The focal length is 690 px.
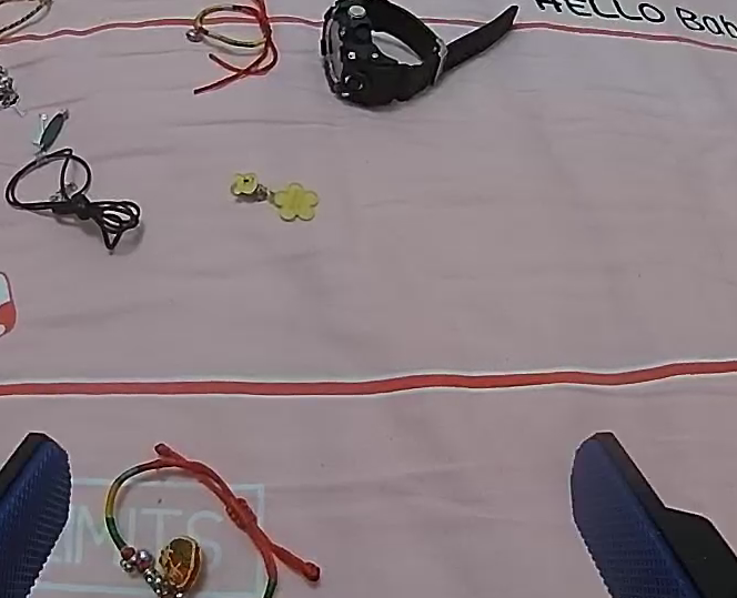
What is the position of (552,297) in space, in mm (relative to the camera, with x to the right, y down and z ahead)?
(85, 0, 308)

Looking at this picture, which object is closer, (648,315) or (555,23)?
(648,315)

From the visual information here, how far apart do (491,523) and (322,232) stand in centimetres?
15.2

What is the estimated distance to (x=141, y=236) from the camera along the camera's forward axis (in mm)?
310

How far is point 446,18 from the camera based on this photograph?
0.411 meters

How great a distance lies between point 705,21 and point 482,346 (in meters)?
0.343

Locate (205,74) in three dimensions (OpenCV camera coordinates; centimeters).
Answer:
(-9.2, -12.8, 36.8)

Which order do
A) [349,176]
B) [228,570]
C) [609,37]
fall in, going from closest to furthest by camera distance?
[228,570] < [349,176] < [609,37]

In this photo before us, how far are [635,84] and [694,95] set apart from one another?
0.146ft

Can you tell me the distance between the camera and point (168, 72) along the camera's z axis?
36.8 cm

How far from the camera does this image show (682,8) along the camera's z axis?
0.445 m

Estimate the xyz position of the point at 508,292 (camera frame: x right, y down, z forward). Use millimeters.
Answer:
(64, -3, 308)

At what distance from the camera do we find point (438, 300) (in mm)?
304

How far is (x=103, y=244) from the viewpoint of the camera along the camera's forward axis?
30.6cm

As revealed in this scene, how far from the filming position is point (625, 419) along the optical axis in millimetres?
280

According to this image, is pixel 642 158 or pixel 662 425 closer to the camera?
pixel 662 425

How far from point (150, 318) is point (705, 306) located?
0.871 feet

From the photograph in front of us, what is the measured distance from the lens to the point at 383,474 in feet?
0.864

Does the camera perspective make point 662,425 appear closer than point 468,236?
Yes

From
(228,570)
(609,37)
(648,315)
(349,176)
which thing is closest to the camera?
(228,570)

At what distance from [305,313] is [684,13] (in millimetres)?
375

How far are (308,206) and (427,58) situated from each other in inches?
4.56

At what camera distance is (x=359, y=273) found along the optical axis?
1.010 ft
